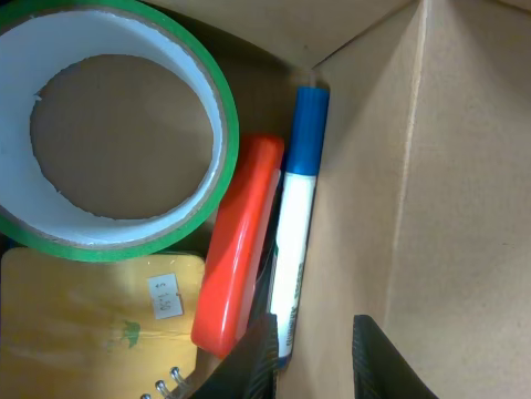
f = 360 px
If the green tape roll seen at 38,34 slid sideways at a constant speed, which way, right or left, would get it out of the photo sooner?
left

If you stood behind the camera looking the way it points, which hand would be on the side of the green tape roll seen at 38,34: right or left?
left

Which way should the wrist camera pan, left or right, to bring the box seen at 498,159 to the middle of the image?
right

